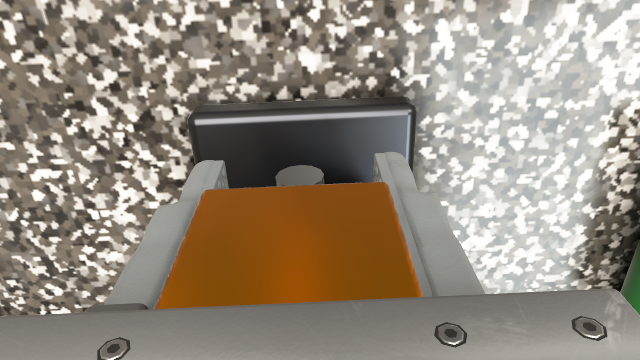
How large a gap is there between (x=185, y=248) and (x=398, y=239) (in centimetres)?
4.6

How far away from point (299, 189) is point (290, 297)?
4.1 cm

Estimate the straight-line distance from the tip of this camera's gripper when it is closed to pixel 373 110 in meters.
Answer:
0.054

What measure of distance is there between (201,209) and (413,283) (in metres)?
0.055

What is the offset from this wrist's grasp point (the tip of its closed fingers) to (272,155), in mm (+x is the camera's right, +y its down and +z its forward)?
(-14, -11, 41)

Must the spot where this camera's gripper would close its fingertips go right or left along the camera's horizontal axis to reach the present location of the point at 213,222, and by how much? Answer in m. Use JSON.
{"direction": "left", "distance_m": 0.018}

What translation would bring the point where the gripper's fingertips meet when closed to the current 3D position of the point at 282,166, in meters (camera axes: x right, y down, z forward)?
(-0.010, -0.007, 0.044)

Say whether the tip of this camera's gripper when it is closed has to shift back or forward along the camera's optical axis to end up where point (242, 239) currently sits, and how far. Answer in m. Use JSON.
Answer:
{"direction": "back", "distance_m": 0.062}

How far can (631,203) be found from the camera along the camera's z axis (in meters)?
0.242

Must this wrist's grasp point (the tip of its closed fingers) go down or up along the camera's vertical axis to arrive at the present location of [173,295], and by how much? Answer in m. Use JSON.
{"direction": "down", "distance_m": 0.021}

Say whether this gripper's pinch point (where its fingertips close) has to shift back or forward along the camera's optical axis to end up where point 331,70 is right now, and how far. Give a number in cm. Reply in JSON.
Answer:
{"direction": "forward", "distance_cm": 4.2}

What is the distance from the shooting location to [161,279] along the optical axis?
10.3cm

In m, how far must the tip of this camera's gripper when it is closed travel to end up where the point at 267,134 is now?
0.045

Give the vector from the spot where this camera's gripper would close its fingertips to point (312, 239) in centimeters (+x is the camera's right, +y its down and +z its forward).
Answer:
(0.5, 1.2, -6.3)

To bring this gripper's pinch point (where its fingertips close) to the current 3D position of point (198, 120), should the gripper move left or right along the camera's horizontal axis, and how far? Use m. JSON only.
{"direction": "left", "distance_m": 0.045}

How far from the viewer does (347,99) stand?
0.206 m

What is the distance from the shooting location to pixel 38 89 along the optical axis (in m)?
0.207

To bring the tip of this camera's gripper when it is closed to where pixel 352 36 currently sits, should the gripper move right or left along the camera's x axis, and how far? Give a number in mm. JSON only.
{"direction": "right", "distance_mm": 21}

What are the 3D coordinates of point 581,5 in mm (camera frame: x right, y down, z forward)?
(110, -73, 195)

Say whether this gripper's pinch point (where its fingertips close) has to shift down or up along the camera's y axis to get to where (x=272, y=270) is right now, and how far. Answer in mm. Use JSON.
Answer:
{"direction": "down", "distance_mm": 17}
